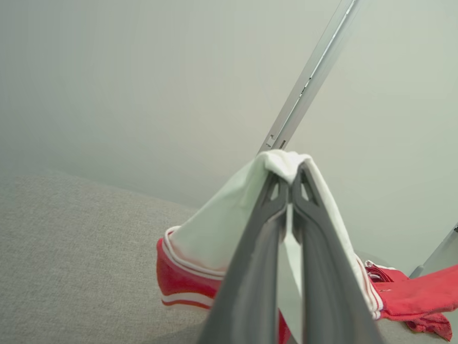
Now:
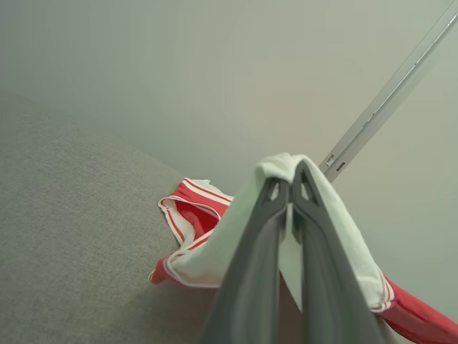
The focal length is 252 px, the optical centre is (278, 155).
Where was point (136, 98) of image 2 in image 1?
[47, 111]
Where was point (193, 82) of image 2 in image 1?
[107, 83]
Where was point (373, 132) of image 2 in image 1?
[307, 105]
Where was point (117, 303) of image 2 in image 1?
[27, 332]
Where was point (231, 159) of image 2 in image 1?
[169, 157]
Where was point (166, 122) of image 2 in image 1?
[88, 131]
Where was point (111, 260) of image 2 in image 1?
[16, 290]
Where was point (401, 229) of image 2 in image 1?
[351, 192]
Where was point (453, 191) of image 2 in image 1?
[391, 148]
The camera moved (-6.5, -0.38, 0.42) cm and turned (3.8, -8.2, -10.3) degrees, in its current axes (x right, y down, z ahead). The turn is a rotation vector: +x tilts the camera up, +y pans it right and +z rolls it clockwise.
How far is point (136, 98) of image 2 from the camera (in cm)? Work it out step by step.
Same point in image 1: (47, 111)
Lens distortion: too large to triangulate
Estimated depth ≈ 64.7 cm
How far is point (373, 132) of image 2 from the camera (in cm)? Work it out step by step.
Same point in image 1: (307, 105)
Lens distortion: small
With the camera's turn undone = (307, 105) rotated by (-3.8, 8.2, 10.3) degrees = (351, 130)
Disparity in x = 351 − 373 = -22 px
Pixels from centre = 351 − 278 = 73 px
Depth = (focal length × move right − pixels from centre × move ahead) / disparity = (252 × (-6.5) − 73 × 0.42) / (-22) = (-1638 − 30.66) / (-22) = -1668.66 / (-22) = 75.8 cm
